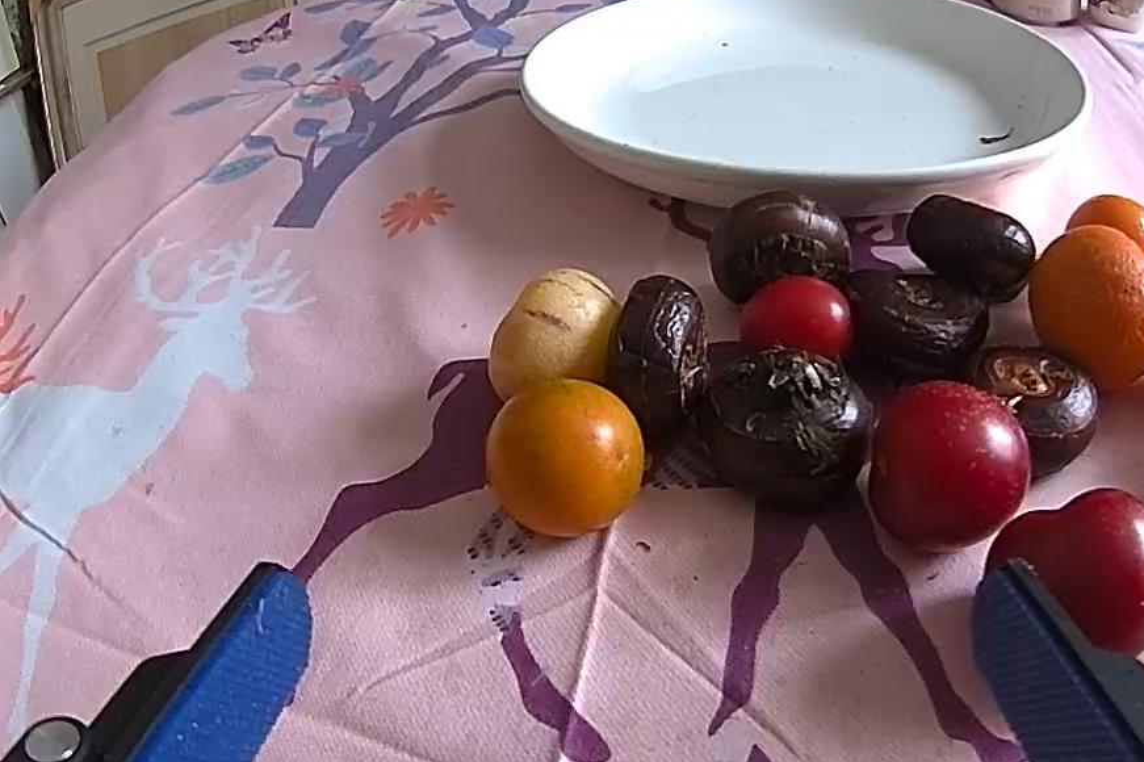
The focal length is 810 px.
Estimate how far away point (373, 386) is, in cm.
24.6
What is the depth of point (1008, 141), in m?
0.32
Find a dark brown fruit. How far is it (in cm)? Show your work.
Location: (778, 233)
Edge pixels: (710, 255), (845, 230)
Size in the image = √((845 − 710)² + (255 − 230)²) = 137 px
Physical size ≈ 4.1 cm
Distance = focal length × physical size ÷ size in the image = 810 × 4.1 ÷ 137 = 24.2 cm
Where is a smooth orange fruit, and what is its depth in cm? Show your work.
Location: (566, 446)
Edge pixels: (486, 457), (644, 457)
Size in the image = 644 − 486 = 158 px
Physical size ≈ 3.6 cm
Distance = focal length × physical size ÷ size in the image = 810 × 3.6 ÷ 158 = 18.5 cm
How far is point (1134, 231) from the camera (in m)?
0.23
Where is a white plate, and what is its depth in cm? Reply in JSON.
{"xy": [858, 96], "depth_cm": 36.6}
